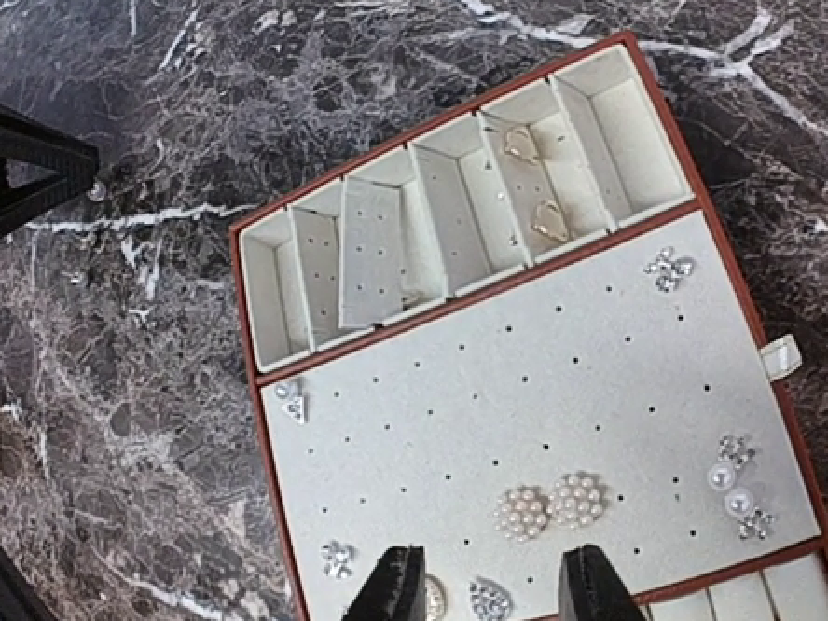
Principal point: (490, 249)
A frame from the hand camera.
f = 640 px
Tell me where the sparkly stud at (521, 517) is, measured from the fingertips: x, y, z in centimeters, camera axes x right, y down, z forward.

(0.8, 1.5, 5.8)

